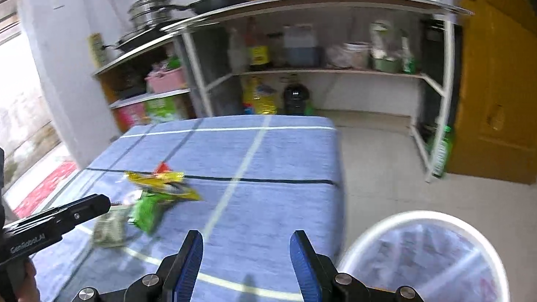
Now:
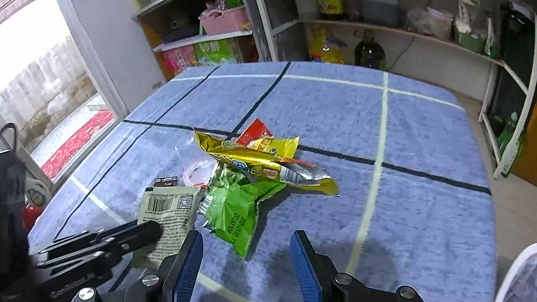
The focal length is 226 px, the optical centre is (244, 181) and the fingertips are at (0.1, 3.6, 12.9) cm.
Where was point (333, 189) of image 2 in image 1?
[197, 197]
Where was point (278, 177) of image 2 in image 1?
[167, 192]
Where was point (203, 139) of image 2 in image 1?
[131, 175]
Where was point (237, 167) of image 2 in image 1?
[149, 189]
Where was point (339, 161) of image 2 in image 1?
[211, 181]
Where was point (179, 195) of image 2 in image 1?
[118, 210]
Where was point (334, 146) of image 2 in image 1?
[210, 173]
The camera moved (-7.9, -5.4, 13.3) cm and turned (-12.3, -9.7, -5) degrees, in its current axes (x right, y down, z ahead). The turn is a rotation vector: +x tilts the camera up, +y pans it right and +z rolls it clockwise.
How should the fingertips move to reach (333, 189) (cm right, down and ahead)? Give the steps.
In image 1: (197, 197)
Lens distortion: small
With the camera's turn undone = (197, 197) rotated by (12.3, 9.7, 5) degrees = (237, 146)
Shift in x = 237 - 333 = -96 px
Pixels from centre = 237 - 244 = -7 px
Depth = (focal length * move right - pixels from centre * move ahead) / shift = (226 * (-7.9) - (-7) * 13.3) / (-96) = (-1785.4 - (-93.1)) / (-96) = -1692.3 / (-96) = 17.6 cm
Right of the camera ≈ 7.4 cm
Down from the camera ≈ 0.7 cm
From the fingertips = (right, down, depth) - fingertips = (7.4, 0.7, 17.6) - (0.1, 3.6, 12.9) = (7.3, -2.9, 4.7) cm
Between the fingers? no
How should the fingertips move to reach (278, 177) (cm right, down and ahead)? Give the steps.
In image 1: (167, 192)
Lens distortion: too large to triangulate
Estimated depth ≈ 17.2 cm
Right of the camera = (x - centre x) * depth / focal length = (278 - 244) * 17.2 / 226 = 2.6 cm
Down from the camera = (y - centre y) * depth / focal length = (177 - 181) * 17.2 / 226 = -0.3 cm
From the fingertips = (right, down, depth) - fingertips = (2.6, -0.3, 17.2) - (0.1, 3.6, 12.9) = (2.5, -3.9, 4.3) cm
Between the fingers? no
